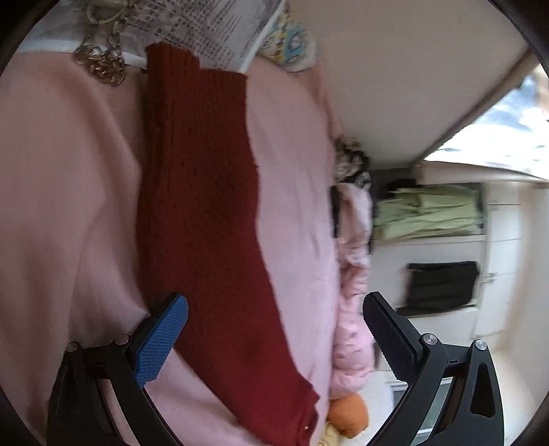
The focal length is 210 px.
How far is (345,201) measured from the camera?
2.542 ft

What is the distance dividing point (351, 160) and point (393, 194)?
779 millimetres

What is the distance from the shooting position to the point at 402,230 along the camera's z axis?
1260 mm

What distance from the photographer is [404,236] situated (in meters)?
1.352

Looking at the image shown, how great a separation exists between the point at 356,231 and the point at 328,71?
660 millimetres

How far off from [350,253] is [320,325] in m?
0.489

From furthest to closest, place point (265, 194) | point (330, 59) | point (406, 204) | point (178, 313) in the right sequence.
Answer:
point (406, 204), point (330, 59), point (265, 194), point (178, 313)

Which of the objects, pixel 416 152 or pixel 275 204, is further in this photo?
pixel 416 152

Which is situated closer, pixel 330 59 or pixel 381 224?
pixel 330 59

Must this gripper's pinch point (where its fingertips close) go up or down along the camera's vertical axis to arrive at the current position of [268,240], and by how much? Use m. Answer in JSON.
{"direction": "up", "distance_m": 0.027}

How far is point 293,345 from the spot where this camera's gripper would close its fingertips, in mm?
254

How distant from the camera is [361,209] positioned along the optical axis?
84.7cm

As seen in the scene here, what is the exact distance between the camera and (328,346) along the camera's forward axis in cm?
76.7

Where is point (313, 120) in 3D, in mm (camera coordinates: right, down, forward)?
(87, -248, 415)

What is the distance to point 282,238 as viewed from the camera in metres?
0.285

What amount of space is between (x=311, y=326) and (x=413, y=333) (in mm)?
427

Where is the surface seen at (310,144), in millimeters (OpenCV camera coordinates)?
(75, -183, 406)

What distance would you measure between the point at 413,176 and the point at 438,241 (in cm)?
57.9

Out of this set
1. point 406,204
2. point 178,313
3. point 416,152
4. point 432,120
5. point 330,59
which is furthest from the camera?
point 406,204

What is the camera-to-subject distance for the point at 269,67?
20.5 centimetres

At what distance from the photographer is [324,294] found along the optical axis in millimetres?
617

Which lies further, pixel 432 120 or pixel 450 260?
pixel 450 260

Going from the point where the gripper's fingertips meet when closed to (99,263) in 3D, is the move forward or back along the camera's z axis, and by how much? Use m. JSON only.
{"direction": "back", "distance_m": 0.063}

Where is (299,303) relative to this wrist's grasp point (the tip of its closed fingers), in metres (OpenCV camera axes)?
(0.045, 0.090, 0.232)

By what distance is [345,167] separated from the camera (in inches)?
30.13

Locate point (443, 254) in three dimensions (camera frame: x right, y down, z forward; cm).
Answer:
(139.3, 17.6, 132.0)

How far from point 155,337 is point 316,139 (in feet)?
1.614
